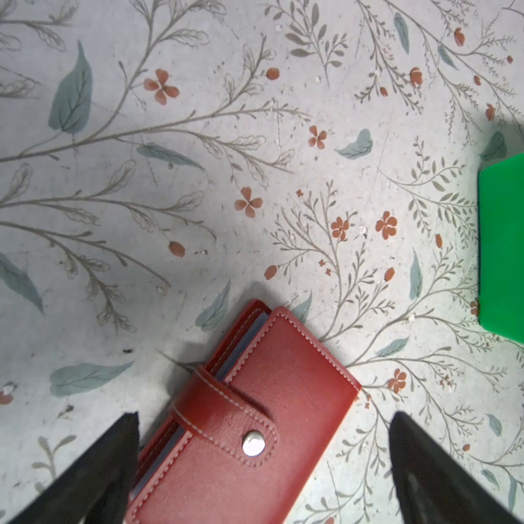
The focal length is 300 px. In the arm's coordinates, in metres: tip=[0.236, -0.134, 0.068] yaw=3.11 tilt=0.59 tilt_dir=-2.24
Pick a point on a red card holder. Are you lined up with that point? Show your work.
Red card holder: pixel (242, 436)
Going straight down, the gripper lands at: (227, 387)
Gap right in the picture ≈ 0.006 m
Gap up in the picture ≈ -0.020 m
Picture right, in the arm's axes = (cos(yaw), sin(yaw)) = (cos(3.11), sin(3.11)) = (-1.000, 0.032)
Picture up, in the arm's axes = (-sin(yaw), cos(yaw)) = (-0.032, -1.000)
Move = gap right × picture right + gap up × picture up = 0.006 × (-1.000, 0.032) + (-0.020) × (-0.032, -1.000) = (-0.005, 0.020) m
Target = tip + move = (0.236, -0.134) + (-0.005, 0.020) = (0.231, -0.114) m
Distance to move = √((-0.005)² + 0.020²) = 0.021 m
Lined up (within 0.02 m)? 0.021 ≥ 0.02, so no
